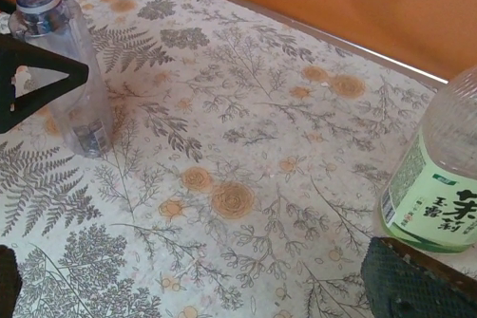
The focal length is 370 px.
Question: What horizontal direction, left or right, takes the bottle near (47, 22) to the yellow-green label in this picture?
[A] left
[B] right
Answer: [B]

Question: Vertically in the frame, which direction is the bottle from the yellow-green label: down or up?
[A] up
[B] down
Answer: [A]

